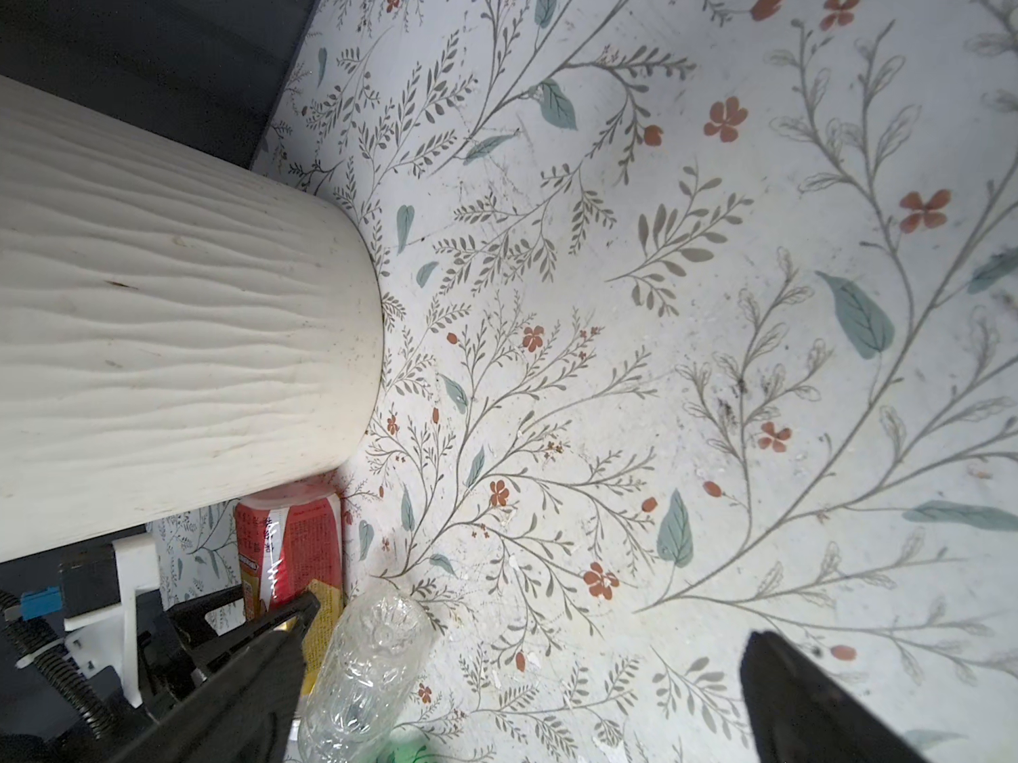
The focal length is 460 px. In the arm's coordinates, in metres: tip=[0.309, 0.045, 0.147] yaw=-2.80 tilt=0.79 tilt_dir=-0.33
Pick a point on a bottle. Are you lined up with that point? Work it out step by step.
Bottle: pixel (381, 641)
Going straight down, the gripper lands at: (707, 515)
Gap right in the image ~ -0.188 m
Gap up in the image ~ -0.098 m
Image right, in the arm's axes = (cos(yaw), sin(yaw)) = (cos(-2.80), sin(-2.80)) = (-0.942, -0.335)
Image up, in the arm's axes = (-sin(yaw), cos(yaw)) = (0.335, -0.942)
Move = gap right * image right + gap up * image up = -0.188 * (-0.942, -0.335) + (-0.098) * (0.335, -0.942) = (0.144, 0.155) m
New position = tip + move = (0.309, 0.045) + (0.144, 0.155) = (0.453, 0.200) m
Length of the move = sqrt(0.144**2 + 0.155**2) = 0.212 m
Lined up (within 0.02 m)? 0.212 >= 0.02, so no
